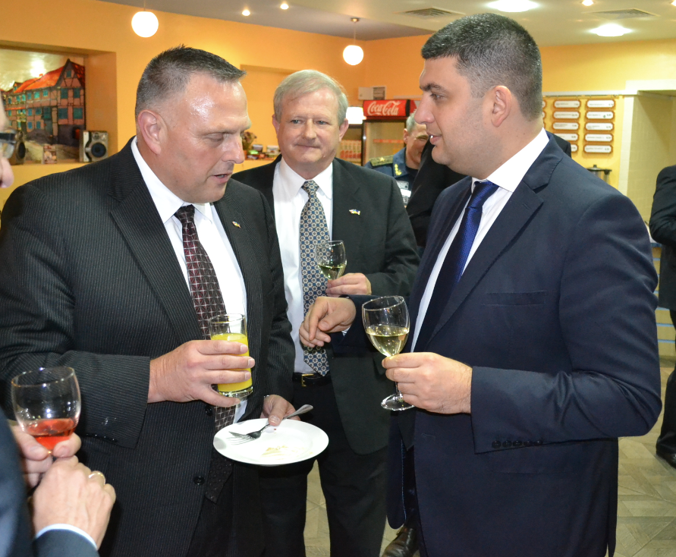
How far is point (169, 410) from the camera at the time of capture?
6.00ft

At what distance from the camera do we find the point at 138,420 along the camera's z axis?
1.72 meters

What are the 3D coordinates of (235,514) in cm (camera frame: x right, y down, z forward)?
(-31, 72, 201)

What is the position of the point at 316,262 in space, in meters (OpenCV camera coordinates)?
(-0.08, -0.06, 2.61)

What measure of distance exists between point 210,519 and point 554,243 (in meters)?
1.25

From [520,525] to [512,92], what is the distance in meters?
1.13

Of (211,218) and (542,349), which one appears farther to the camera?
(211,218)

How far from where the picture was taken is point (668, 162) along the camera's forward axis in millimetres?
11117

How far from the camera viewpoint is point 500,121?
176 cm

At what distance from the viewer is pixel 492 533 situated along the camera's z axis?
1691 mm

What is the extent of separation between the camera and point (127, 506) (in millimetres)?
1778

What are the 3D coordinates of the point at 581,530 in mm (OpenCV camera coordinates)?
(622, 645, 1681)

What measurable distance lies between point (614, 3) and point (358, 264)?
21.5ft

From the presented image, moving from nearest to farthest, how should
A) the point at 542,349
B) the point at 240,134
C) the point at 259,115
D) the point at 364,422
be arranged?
the point at 542,349
the point at 240,134
the point at 364,422
the point at 259,115

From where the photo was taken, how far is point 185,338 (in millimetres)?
1819

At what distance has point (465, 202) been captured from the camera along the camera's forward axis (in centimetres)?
211

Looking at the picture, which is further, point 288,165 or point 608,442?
point 288,165

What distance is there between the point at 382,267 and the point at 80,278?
148 cm

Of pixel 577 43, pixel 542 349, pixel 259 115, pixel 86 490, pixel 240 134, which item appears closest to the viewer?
pixel 86 490

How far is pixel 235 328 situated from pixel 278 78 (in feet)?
39.5

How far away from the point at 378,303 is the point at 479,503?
59 centimetres

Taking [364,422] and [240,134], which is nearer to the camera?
[240,134]

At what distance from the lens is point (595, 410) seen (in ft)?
4.95
